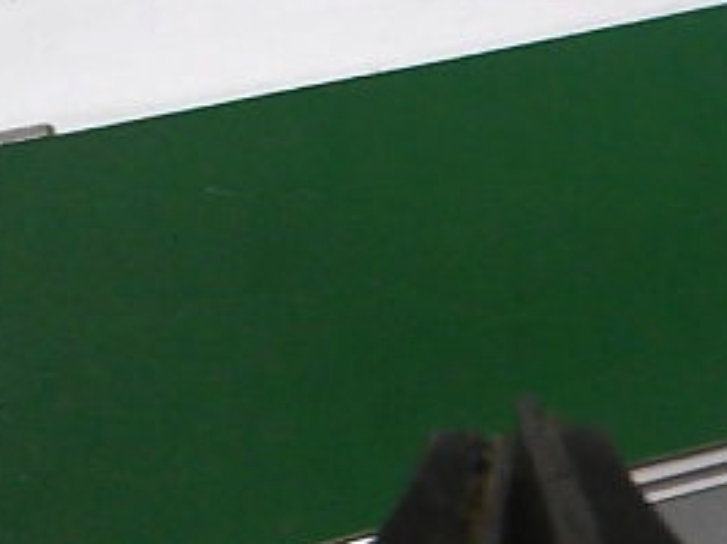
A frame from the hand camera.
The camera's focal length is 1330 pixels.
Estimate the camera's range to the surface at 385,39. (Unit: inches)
20.1 in
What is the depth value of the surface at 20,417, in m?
0.348 m
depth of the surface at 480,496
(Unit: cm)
10.2 cm
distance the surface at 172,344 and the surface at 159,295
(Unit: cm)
1.7 cm
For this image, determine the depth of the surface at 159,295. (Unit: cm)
36.7 cm
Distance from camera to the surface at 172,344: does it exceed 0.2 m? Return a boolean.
True
